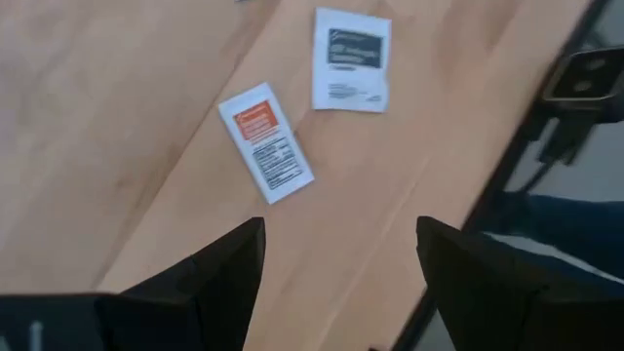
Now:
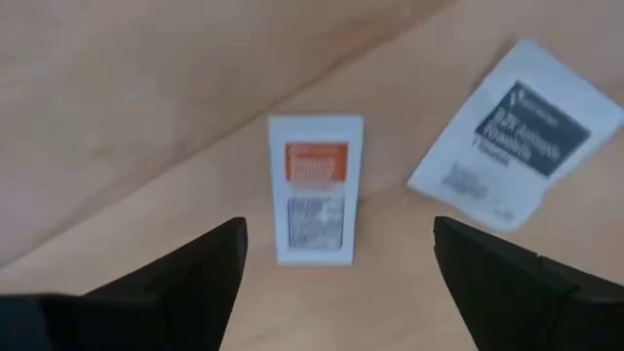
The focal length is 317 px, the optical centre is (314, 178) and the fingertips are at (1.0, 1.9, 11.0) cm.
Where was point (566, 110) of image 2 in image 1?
[362, 31]
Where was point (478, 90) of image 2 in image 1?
[315, 41]
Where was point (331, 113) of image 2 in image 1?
[249, 87]
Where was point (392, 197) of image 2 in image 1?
[311, 120]
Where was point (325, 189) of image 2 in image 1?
[270, 135]
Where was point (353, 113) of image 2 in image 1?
[261, 82]
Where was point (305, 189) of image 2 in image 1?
[259, 141]
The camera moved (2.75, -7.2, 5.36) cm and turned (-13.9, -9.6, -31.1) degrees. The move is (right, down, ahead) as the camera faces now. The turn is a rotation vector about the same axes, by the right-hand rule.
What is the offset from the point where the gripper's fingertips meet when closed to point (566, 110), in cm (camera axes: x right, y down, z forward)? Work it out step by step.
Same point in image 1: (362, 31)
Lens distortion: small
Corrected for the turn = (362, 31) rotated by (13.9, 9.6, 31.1) degrees = (537, -11)
Disparity in y = -11 - 110 = -121 px
Pixels from centre = -11 - 178 = -189 px
Depth = (focal length · move down - pixels from centre · move ahead) / disparity = (317 · (-7.2) - (-189) · 5.36) / (-121) = (-2282.4 - (-1013.04)) / (-121) = -1269.36 / (-121) = 10.5 cm
Right of the camera ≈ 8.5 cm
Down from the camera ≈ -2.3 cm
Offset = (right, down, depth) - fingertips = (8.5, -2.3, 10.5) - (1.0, 1.9, 11.0) = (7.5, -4.2, -0.5) cm
If I closed now, would that point be between the fingertips? no
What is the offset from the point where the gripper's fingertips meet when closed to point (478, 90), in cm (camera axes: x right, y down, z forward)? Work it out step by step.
Same point in image 1: (315, 41)
Lens distortion: small
Corrected for the turn = (315, 41) rotated by (13.9, 9.6, 31.1) degrees = (478, -26)
Disparity in y = -26 - 90 = -116 px
Pixels from centre = -26 - 178 = -204 px
Depth = (focal length · move down - pixels from centre · move ahead) / disparity = (317 · (-7.2) - (-204) · 5.36) / (-116) = (-2282.4 - (-1093.44)) / (-116) = -1188.96 / (-116) = 10.2 cm
Right of the camera = (x - centre x) · depth / focal length = (478 - 314) · 10.2 / 317 = 5.3 cm
Down from the camera = (y - centre y) · depth / focal length = (90 - 178) · 10.2 / 317 = -2.8 cm
Offset = (right, down, depth) - fingertips = (5.3, -2.8, 10.2) - (1.0, 1.9, 11.0) = (4.3, -4.7, -0.8) cm
If I closed now, would that point be between the fingertips? no
